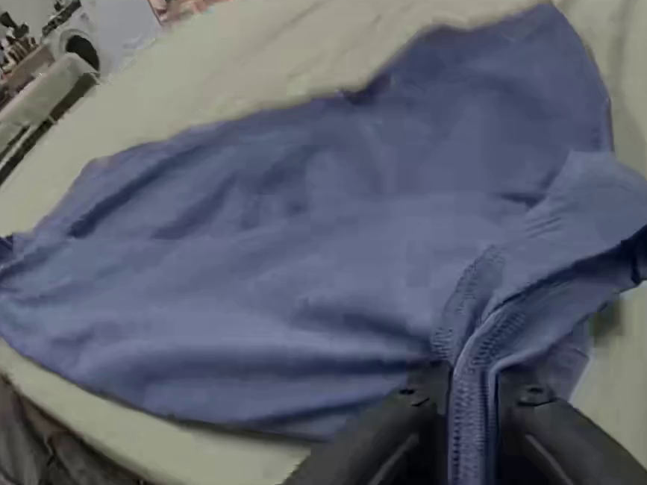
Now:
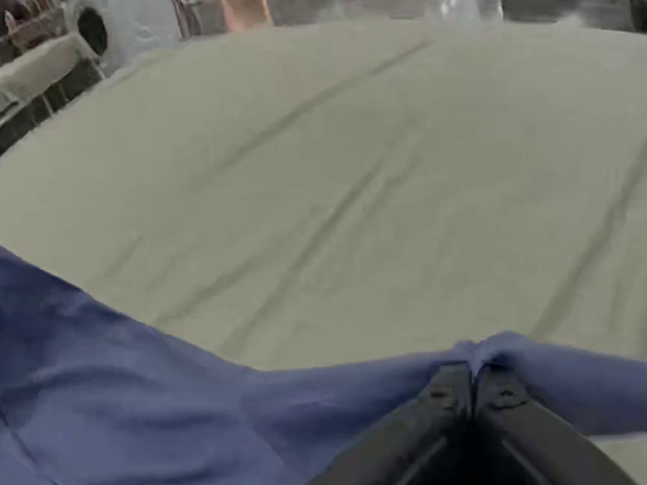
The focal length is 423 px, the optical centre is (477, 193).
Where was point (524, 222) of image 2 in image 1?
[512, 4]
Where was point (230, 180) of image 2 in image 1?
[268, 53]
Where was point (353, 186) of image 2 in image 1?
[373, 22]
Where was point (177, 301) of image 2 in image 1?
[242, 115]
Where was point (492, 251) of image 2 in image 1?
[491, 19]
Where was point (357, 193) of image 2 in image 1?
[378, 23]
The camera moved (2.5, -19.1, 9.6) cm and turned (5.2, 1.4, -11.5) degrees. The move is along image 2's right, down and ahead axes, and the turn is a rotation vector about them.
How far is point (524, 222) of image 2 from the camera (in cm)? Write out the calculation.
Same point in image 1: (512, 4)
Lens distortion: too large to triangulate
Depth by eye ≈ 38.0 cm
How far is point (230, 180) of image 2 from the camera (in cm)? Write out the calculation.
Same point in image 1: (268, 53)
Lens distortion: too large to triangulate
Depth by eye ≈ 45.0 cm
